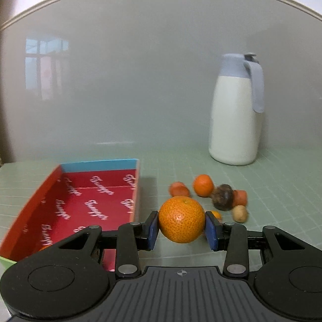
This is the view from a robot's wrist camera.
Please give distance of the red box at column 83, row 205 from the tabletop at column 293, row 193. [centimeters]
40.8 centimeters
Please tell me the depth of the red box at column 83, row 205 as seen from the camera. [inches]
11.4 inches
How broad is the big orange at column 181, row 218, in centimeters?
3.4 centimeters
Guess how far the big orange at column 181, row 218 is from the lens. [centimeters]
12.3 centimeters
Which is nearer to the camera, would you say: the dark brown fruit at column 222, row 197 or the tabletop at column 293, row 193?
the dark brown fruit
